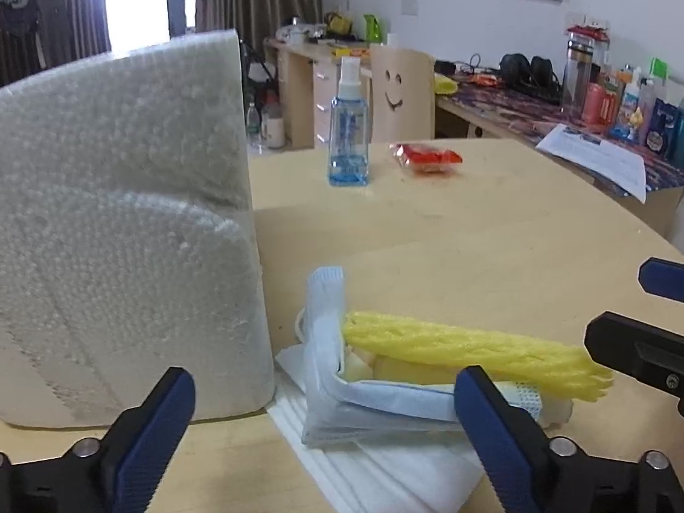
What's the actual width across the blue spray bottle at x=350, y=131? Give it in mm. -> 38 millimetres wide.
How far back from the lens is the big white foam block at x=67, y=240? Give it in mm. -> About 93 millimetres from the camera.
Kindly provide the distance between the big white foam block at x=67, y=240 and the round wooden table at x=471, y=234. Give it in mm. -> Around 292 millimetres.
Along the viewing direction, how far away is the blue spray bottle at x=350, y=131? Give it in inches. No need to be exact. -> I'd say 13 inches.
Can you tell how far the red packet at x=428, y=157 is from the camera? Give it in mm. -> Somewhere near 384 millimetres.
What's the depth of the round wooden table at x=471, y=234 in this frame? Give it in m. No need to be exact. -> Depth: 0.30 metres.
